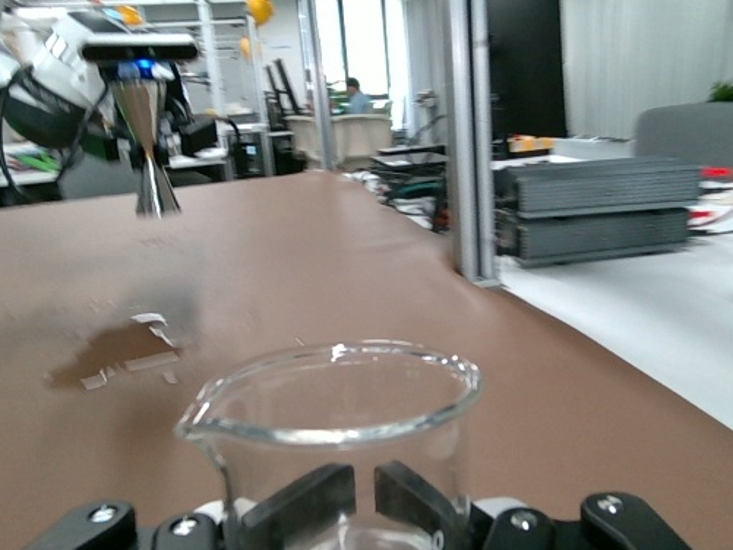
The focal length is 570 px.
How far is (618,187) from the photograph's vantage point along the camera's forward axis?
2.355 ft

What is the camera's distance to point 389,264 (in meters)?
0.79

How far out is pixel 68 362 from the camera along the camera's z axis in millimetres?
584

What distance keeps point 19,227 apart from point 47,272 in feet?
1.68

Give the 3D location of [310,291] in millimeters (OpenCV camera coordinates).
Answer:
(-68, 20, 712)

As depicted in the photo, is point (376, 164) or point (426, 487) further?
point (376, 164)

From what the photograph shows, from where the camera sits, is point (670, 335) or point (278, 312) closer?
point (670, 335)

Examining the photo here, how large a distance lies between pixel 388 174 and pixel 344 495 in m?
1.36

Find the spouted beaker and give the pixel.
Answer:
(332, 433)

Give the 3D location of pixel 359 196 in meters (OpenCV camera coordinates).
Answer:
(-0.015, -0.182, 1.310)

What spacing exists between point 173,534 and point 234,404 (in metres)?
0.03

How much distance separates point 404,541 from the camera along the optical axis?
0.10 meters

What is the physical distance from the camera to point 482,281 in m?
0.66

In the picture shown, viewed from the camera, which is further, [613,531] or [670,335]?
[670,335]

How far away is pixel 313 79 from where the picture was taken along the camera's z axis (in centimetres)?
166.1

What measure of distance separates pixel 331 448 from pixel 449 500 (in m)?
0.03

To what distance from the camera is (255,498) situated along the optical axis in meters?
0.10

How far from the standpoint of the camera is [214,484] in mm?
374
